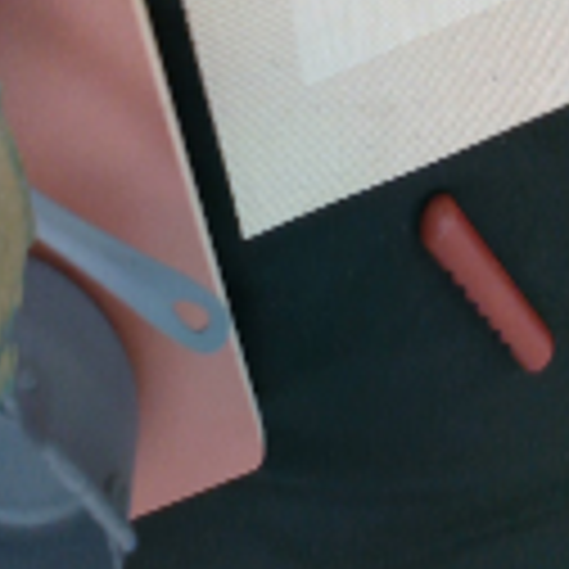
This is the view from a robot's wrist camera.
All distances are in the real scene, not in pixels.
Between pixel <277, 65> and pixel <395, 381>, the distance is 138 millimeters.
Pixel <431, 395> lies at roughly 287 millimeters from the camera.
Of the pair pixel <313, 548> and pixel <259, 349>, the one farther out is pixel <313, 548>.
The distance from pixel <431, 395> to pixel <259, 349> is 91 millimeters.
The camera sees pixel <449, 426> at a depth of 295 millimeters.
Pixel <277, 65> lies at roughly 211 millimeters from the camera.
